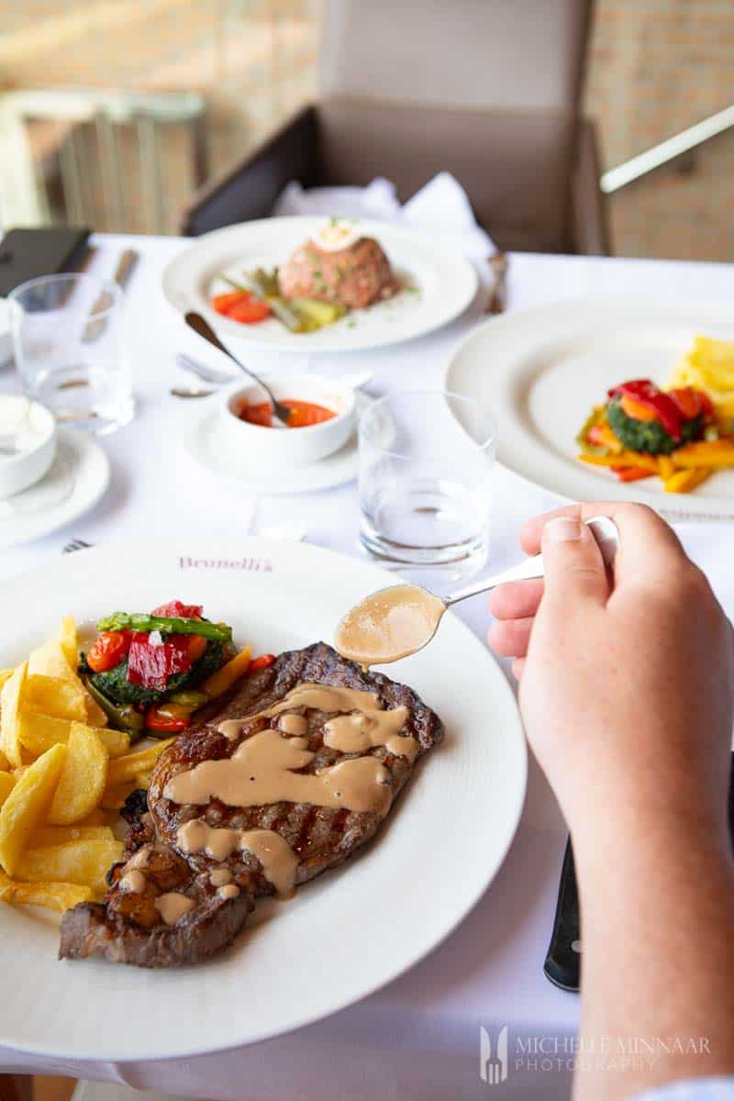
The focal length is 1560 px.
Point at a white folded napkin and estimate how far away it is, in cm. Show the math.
Location: (385, 207)
Edges: (282, 192), (489, 236)
Apparent span = √((489 − 282)² + (236 − 192)²) = 212 px
Physical span ≈ 19.2 cm
Distance = focal length × physical span / apparent span = 1560 × 19.2 / 212 = 141.3 cm
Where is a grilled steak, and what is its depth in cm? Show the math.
Location: (291, 821)
Edges: (66, 957), (383, 676)
Apparent span = √((383 − 66)² + (957 − 676)²) = 424 px
Physical span ≈ 18.6 cm
Distance = focal length × physical span / apparent span = 1560 × 18.6 / 424 = 68.4 cm
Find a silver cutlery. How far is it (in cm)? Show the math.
Location: (440, 605)
Edges: (337, 644), (618, 532)
Apparent span = √((618 − 337)² + (644 − 532)²) = 302 px
Physical span ≈ 14.9 cm
Distance = focal length × physical span / apparent span = 1560 × 14.9 / 302 = 77.0 cm
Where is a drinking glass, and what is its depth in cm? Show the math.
Location: (427, 480)
Edges: (423, 390), (434, 568)
Apparent span = √((434 − 423)² + (568 − 390)²) = 178 px
Physical span ≈ 10.0 cm
Distance = focal length × physical span / apparent span = 1560 × 10.0 / 178 = 87.6 cm
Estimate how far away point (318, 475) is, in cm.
90.4
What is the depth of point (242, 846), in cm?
68.4
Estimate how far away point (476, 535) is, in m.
0.840
